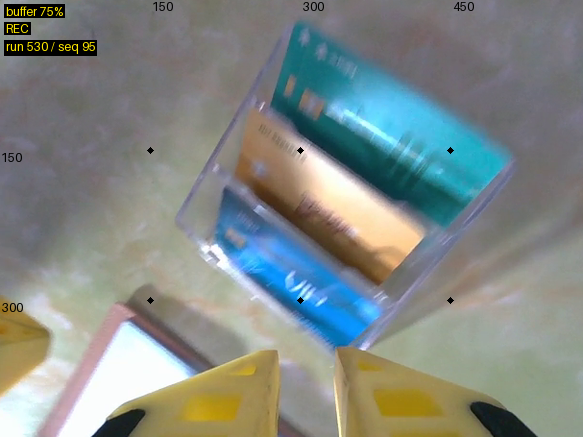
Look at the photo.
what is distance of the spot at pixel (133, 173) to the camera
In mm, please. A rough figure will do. 235 millimeters
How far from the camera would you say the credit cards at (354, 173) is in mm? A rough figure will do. 162 millimeters
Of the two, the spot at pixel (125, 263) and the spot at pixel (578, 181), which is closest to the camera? The spot at pixel (578, 181)
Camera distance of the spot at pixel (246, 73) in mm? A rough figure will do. 221 millimeters
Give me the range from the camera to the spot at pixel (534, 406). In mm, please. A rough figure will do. 177 millimeters
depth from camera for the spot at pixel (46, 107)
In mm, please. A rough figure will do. 254 millimeters
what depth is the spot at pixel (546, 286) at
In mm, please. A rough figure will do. 178 millimeters
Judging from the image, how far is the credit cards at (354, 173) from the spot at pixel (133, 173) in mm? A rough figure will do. 147 millimeters
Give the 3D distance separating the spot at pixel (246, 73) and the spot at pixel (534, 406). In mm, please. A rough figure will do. 233 millimeters
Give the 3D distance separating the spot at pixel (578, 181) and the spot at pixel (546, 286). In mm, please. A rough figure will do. 54 millimeters
